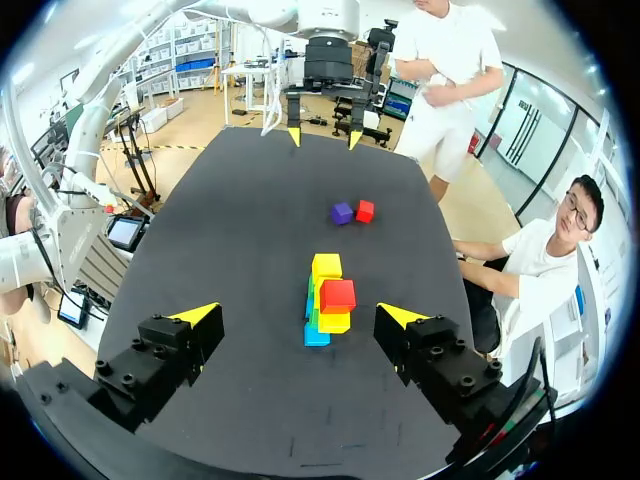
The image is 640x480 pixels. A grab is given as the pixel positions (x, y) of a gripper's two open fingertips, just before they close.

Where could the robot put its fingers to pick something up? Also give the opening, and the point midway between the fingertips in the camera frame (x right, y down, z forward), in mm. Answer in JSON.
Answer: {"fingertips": [[322, 207], [359, 226]], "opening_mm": 83, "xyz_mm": [67, -32, 413]}

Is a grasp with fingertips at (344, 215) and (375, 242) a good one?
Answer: No

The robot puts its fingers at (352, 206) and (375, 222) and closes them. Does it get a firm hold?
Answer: Yes

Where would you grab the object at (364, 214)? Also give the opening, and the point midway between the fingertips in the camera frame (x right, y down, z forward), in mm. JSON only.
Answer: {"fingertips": [[351, 210], [375, 216]], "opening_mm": 53, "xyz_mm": [118, -40, 428]}

